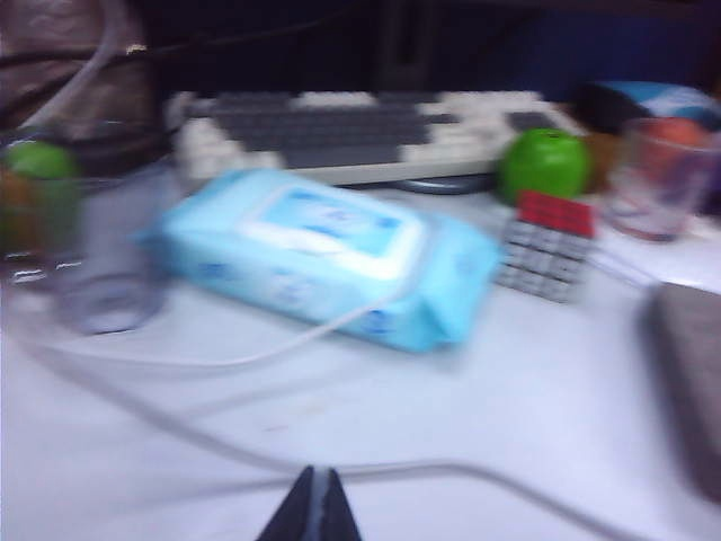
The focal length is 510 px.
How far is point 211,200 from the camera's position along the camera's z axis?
0.355m

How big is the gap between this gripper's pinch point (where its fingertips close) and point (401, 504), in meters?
0.159

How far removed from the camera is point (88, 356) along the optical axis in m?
0.283

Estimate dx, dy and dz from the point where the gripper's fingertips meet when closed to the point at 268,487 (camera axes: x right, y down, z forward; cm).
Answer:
(-3.7, 6.1, 14.0)

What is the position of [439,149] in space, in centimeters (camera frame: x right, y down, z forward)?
(6.9, -12.1, 50.6)

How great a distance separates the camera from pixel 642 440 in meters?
0.285

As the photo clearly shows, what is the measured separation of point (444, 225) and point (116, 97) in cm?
29.8

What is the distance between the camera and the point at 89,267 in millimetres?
276

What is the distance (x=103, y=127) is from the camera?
0.430m

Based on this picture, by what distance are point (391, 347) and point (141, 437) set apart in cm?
14.7

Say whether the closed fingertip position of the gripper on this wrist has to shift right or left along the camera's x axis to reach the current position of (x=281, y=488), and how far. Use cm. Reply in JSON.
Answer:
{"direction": "left", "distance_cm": 3.1}

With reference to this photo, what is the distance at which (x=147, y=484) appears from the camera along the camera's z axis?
229 millimetres

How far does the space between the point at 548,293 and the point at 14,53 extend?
17.39 inches

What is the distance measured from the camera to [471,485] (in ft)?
0.818

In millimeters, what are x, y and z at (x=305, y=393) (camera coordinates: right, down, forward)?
(-35, 67, 282)

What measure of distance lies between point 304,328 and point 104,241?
0.123 m

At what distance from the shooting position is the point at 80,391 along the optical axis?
10.39 inches

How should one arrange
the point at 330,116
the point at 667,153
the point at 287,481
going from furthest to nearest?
the point at 330,116 → the point at 667,153 → the point at 287,481

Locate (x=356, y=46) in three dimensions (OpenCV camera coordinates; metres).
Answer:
(-0.016, -0.261, 0.595)

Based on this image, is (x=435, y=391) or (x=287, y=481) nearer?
(x=287, y=481)

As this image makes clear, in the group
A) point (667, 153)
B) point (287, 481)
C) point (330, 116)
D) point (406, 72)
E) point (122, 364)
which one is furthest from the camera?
point (406, 72)

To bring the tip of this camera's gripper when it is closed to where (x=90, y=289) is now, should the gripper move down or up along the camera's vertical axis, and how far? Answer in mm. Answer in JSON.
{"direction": "up", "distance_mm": 28}

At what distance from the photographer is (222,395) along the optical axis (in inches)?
10.77

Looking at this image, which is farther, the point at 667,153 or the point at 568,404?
the point at 667,153

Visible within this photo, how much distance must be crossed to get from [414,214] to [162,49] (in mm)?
268

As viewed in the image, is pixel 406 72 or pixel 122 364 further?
pixel 406 72

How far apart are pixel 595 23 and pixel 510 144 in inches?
13.02
